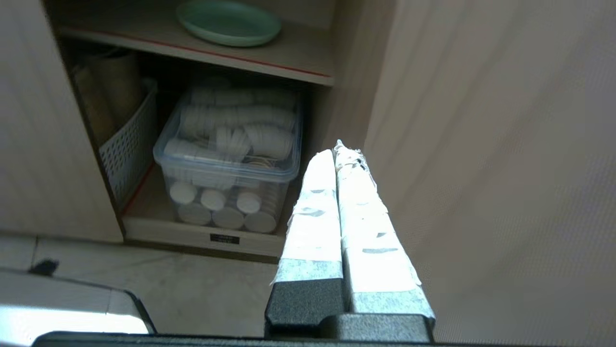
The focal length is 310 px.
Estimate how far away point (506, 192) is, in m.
0.161
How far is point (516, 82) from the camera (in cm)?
15.9
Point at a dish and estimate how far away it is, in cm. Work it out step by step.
Position in the image: (229, 22)
Opposite edges: (176, 14), (279, 32)
Span in the image = √((279 − 176)² + (32 − 14)²) = 105 px
True span ≈ 19.5 cm
Distance = focal length × true span ÷ span in the image = 310 × 19.5 ÷ 105 = 57.6 cm
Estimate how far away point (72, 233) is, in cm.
70.1
